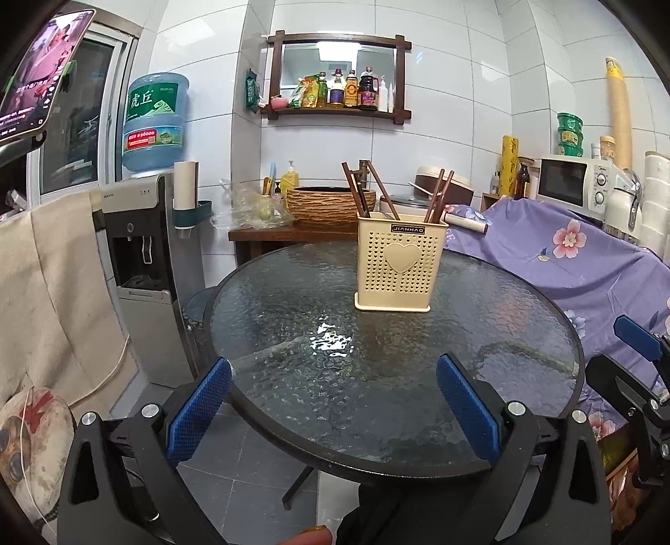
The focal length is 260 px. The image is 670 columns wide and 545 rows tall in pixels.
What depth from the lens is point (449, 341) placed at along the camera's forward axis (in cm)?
35.7

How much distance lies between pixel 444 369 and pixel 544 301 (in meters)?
0.60

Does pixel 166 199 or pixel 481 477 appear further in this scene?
pixel 166 199

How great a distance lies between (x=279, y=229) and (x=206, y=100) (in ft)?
2.15

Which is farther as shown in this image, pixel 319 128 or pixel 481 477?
pixel 319 128

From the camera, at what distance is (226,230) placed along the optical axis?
93.7 cm

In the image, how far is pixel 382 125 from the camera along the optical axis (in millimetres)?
1170

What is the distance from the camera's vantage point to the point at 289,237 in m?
0.95

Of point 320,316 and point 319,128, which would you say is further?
point 319,128

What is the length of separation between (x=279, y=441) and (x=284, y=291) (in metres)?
0.32

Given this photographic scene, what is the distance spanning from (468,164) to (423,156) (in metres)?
0.29

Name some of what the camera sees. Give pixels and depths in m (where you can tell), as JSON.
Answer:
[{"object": "purple floral cloth", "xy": [565, 260]}, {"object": "round glass table", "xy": [377, 377]}, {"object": "wooden side table", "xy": [293, 235], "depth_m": 0.945}, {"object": "woven basket", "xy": [331, 206], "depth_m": 0.935}, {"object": "water dispenser", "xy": [143, 260]}, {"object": "microwave", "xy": [574, 187]}]

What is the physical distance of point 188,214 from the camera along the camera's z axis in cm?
75.8

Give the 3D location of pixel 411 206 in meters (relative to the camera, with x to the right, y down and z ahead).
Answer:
(0.292, -0.287, 0.915)

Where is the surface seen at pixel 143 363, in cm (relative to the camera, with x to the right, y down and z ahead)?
(-91.7, 38.7, 93.3)

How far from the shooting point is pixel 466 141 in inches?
46.42

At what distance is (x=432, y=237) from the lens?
37.6cm

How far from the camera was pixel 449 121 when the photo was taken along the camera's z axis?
1138 millimetres
